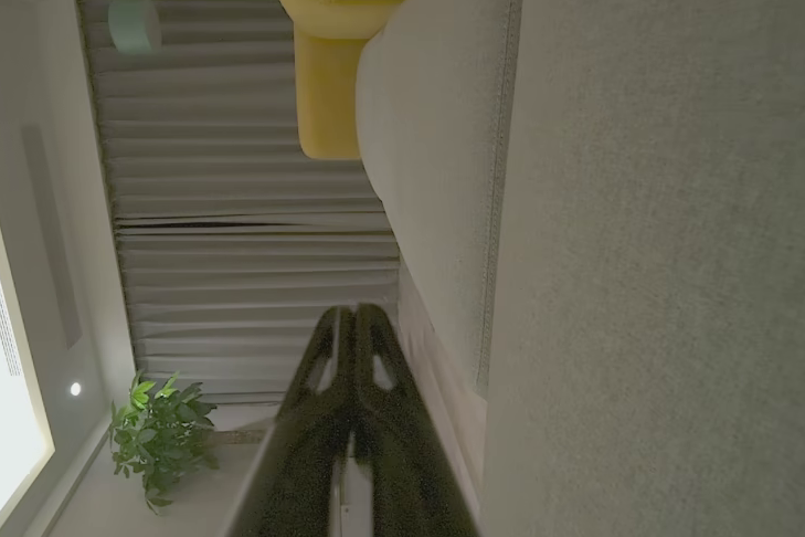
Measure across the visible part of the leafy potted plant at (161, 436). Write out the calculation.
Physical size ≈ 67.1 cm
Endpoints: (117, 471), (206, 402)
Apparent size = √((206 - 117)² + (471 - 402)²) = 113 px
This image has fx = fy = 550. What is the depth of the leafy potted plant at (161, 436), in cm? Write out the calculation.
Distance from the camera = focal length · physical size / apparent size = 550 · 67.1 / 113 = 326.6 cm
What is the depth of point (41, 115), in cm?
341.9
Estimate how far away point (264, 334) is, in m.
4.075
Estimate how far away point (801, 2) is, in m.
0.140
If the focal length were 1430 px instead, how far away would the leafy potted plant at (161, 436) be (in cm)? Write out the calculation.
Distance from the camera = focal length · physical size / apparent size = 1430 · 67.1 / 113 = 849.1 cm
